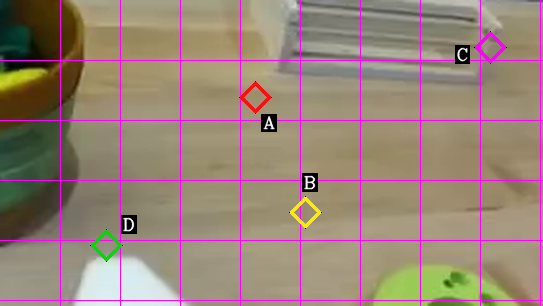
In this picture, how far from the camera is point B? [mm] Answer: 424
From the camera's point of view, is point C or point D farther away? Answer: point C
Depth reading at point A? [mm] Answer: 514
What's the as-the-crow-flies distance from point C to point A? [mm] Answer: 206
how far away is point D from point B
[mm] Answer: 121
